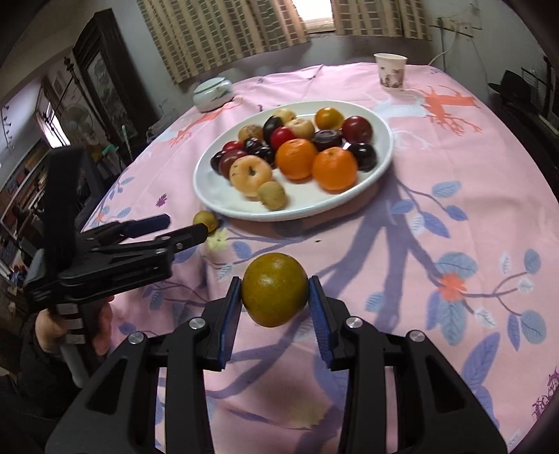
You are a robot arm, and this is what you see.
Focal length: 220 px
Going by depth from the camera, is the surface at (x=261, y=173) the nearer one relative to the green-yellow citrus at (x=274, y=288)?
no
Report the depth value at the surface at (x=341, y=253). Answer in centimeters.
17 centimetres
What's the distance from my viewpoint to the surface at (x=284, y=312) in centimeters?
11 centimetres
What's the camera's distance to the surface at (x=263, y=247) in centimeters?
20 centimetres
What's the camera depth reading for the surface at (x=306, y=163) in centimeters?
21 centimetres
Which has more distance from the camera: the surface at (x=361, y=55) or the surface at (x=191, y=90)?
the surface at (x=191, y=90)
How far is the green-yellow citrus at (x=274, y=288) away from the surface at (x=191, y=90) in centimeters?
160 centimetres
